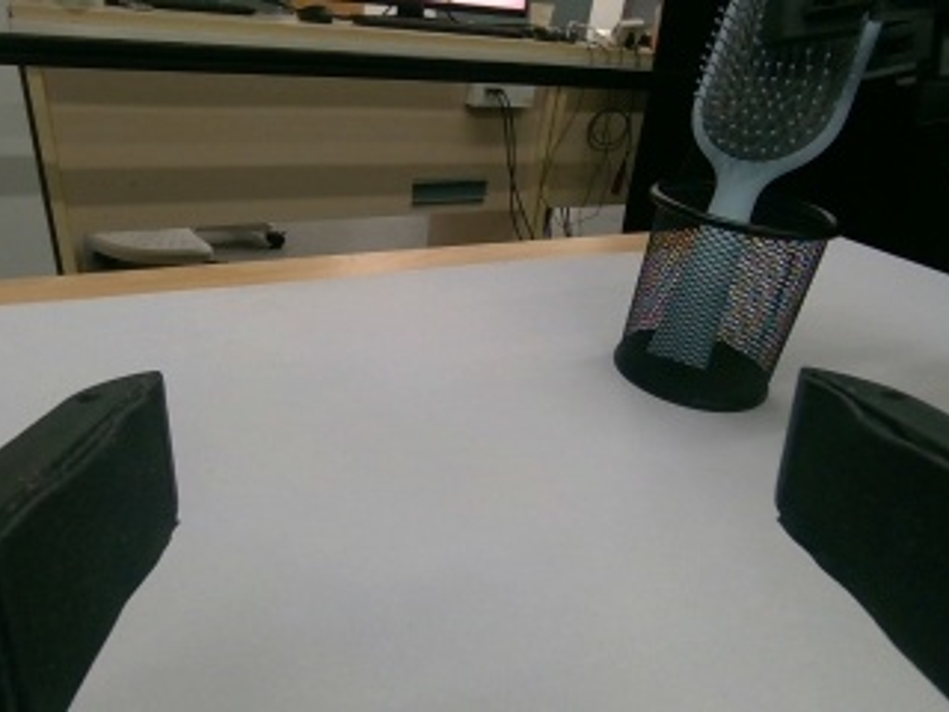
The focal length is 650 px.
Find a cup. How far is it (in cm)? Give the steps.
Position in the image: (713, 310)
Edges: (698, 409), (741, 224)
Apparent span = sqrt((741 - 698)^2 + (409 - 224)^2) = 190 px
Physical span: about 9.6 cm
Distance from the camera = focal length * physical span / apparent span = 650 * 9.6 / 190 = 32.8 cm
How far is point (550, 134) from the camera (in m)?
1.646
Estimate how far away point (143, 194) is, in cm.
134.3
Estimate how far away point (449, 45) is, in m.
1.397
